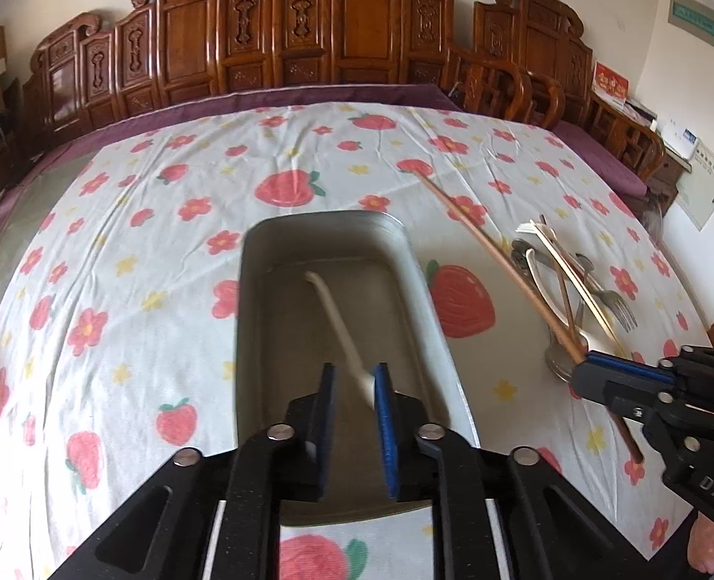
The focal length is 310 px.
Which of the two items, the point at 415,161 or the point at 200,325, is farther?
the point at 415,161

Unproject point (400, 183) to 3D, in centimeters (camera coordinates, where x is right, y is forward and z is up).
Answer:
(5.3, 36.6, 13.2)

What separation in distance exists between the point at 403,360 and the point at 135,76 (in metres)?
1.459

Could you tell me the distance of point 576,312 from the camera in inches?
10.28

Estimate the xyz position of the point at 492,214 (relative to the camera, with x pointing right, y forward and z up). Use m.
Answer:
(0.164, 0.343, 0.092)

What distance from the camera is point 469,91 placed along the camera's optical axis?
0.849 metres

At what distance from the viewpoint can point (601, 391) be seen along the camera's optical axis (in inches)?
3.97

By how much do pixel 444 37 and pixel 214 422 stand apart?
1.387 metres

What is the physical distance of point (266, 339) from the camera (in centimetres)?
22.6

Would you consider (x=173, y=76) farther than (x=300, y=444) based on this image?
Yes

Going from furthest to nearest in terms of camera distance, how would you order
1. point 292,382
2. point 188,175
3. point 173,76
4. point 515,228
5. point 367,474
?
point 173,76 → point 188,175 → point 515,228 → point 292,382 → point 367,474

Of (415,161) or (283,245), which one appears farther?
(415,161)

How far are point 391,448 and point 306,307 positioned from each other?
0.581ft

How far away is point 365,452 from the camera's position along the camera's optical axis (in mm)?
181

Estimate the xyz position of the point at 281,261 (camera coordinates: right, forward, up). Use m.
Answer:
(-0.065, 0.262, 0.025)

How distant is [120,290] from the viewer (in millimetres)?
246

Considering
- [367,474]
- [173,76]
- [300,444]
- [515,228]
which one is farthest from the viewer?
[173,76]

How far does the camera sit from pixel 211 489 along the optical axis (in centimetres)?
6.4

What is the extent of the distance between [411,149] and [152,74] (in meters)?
1.194

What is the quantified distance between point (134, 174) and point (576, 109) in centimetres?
176.6

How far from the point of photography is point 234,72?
2.987 ft

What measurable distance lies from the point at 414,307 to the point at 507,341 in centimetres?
9.2

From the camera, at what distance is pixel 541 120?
0.696 m
